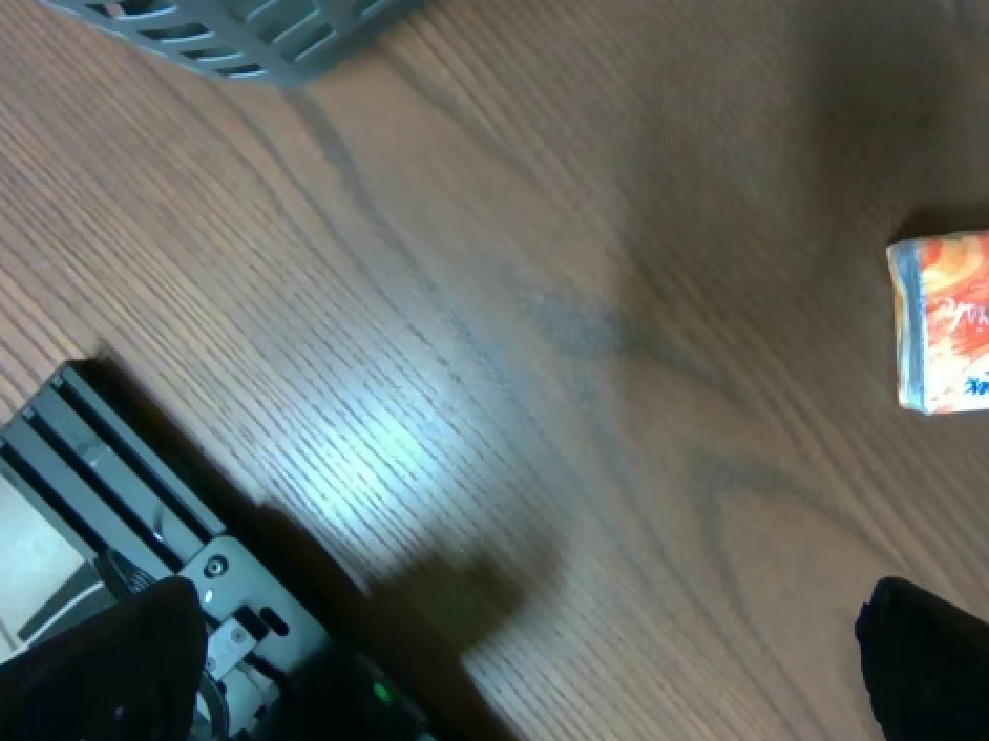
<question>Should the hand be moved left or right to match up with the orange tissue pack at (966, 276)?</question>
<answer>right</answer>
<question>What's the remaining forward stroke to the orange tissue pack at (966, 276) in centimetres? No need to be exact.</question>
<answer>19</answer>
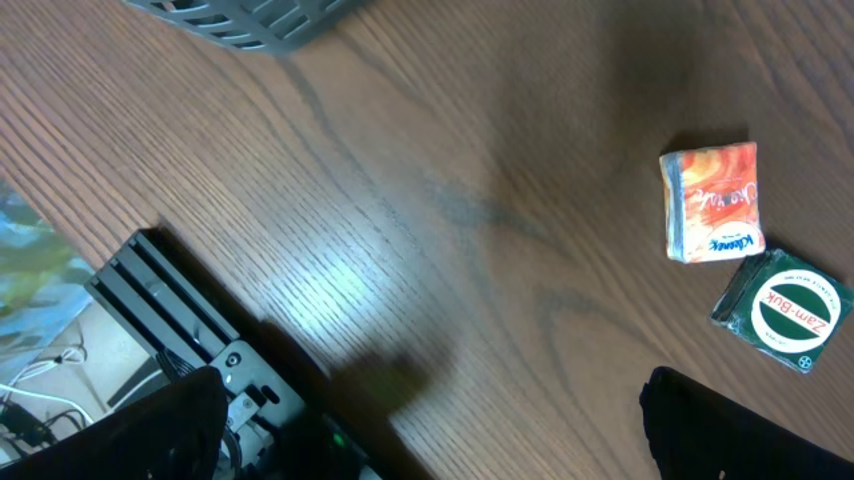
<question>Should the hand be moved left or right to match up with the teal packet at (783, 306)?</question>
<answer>right</answer>
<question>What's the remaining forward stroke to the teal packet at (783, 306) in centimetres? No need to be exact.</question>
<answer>16</answer>
